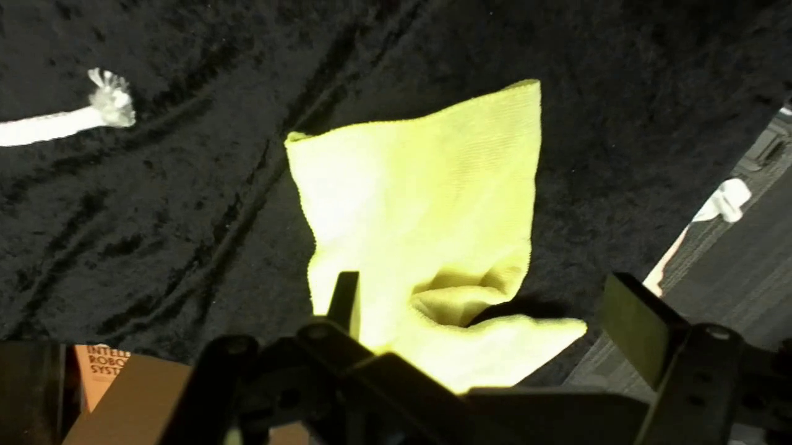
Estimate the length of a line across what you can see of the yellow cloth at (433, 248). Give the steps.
Actual size ≈ 14.2 cm
Edge pixels: (307, 273), (530, 230)
Size in pixels = √((530 − 307)² + (273 − 230)²) = 227 px
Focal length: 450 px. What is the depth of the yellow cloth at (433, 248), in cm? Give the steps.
Depth = focal length × actual size ÷ size in pixels = 450 × 14.2 ÷ 227 = 28.1 cm
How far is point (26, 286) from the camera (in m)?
0.330
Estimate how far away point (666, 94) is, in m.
0.247
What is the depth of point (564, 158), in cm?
26.7
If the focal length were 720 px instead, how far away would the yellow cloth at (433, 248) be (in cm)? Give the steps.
Depth = focal length × actual size ÷ size in pixels = 720 × 14.2 ÷ 227 = 45.0 cm
